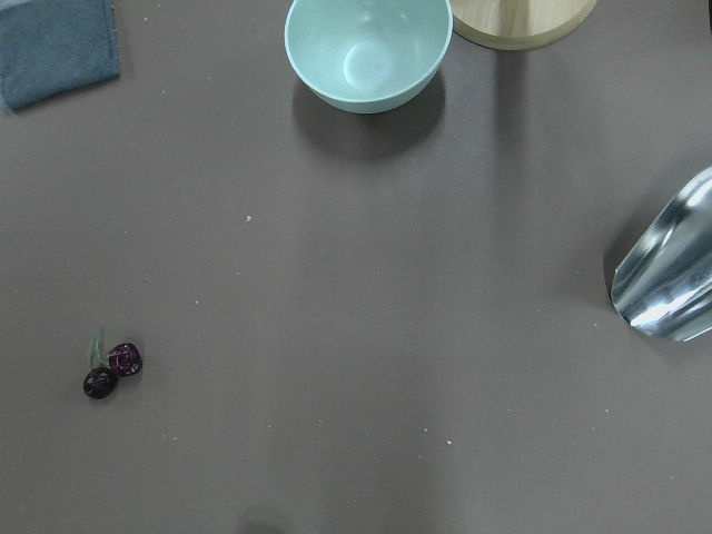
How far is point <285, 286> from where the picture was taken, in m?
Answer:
~0.433 m
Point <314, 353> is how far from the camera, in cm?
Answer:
~41.8 cm
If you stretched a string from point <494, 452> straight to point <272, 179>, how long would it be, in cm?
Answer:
~28.9 cm
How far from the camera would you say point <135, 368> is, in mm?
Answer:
~424 mm
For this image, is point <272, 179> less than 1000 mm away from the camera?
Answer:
yes
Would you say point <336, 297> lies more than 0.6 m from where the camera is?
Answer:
no
